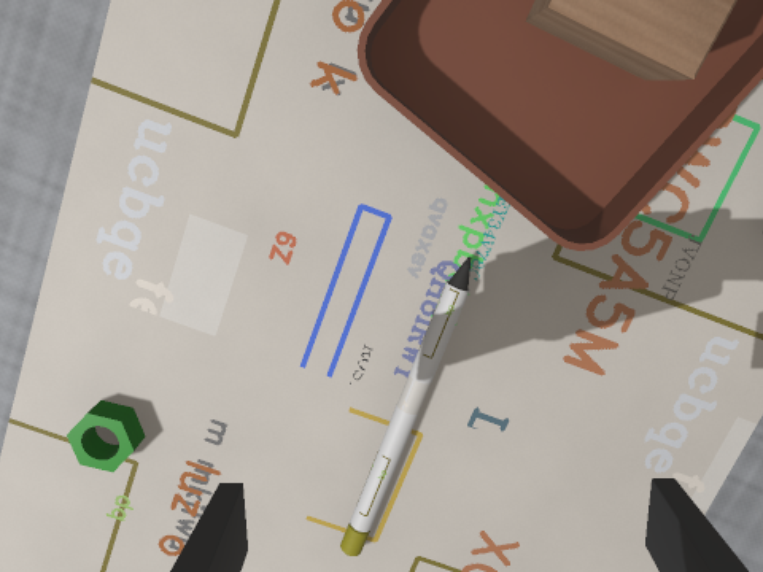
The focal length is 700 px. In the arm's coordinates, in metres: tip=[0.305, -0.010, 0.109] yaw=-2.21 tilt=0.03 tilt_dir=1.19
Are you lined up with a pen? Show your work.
Pen: pixel (407, 409)
Spot straight below the gripper: (440, 387)
Error right in the picture ≈ -0.011 m
Error up in the picture ≈ -0.004 m
Picture right, in the arm's axes = (cos(yaw), sin(yaw)) = (cos(-2.21), sin(-2.21)) = (-0.597, -0.803)
Picture up, in the arm's axes = (-sin(yaw), cos(yaw)) = (0.803, -0.597)
Move = error right × picture right + error up × picture up = -0.011 × (-0.597, -0.803) + (-0.004) × (0.803, -0.597) = (0.003, 0.011) m
New position = tip + move = (0.305, -0.010) + (0.003, 0.011) = (0.308, 0.001) m
Distance to move = √(0.003² + 0.011²) = 0.011 m
Lined up (within 0.02 m)? 0.011 < 0.02, so yes
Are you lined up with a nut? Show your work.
Nut: pixel (99, 448)
Spot straight below the gripper: (440, 387)
Error right in the picture ≈ -0.114 m
Error up in the picture ≈ -0.020 m
Picture right, in the arm's axes = (cos(yaw), sin(yaw)) = (cos(-2.21), sin(-2.21)) = (-0.597, -0.803)
Picture up, in the arm's axes = (-sin(yaw), cos(yaw)) = (0.803, -0.597)
Move = error right × picture right + error up × picture up = -0.114 × (-0.597, -0.803) + (-0.020) × (0.803, -0.597) = (0.052, 0.103) m
New position = tip + move = (0.305, -0.010) + (0.052, 0.103) = (0.357, 0.093) m
Distance to move = √(0.052² + 0.103²) = 0.115 m
Lined up (within 0.02 m)? 0.115 ≥ 0.02, so no
